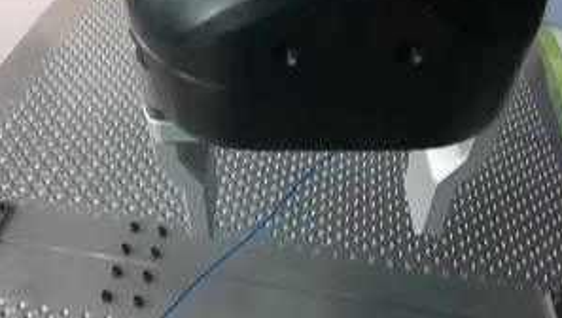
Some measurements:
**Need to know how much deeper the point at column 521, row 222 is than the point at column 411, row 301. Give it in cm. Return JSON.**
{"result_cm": 11.1}

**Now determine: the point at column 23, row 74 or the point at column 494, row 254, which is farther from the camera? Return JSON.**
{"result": "point at column 23, row 74"}

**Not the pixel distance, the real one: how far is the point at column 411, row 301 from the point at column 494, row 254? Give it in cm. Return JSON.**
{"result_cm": 13.1}

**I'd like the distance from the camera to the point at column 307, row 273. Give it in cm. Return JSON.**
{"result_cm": 58.9}

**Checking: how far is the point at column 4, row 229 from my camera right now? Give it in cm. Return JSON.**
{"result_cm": 58.0}

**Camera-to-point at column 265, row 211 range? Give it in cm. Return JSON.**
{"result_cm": 65.1}

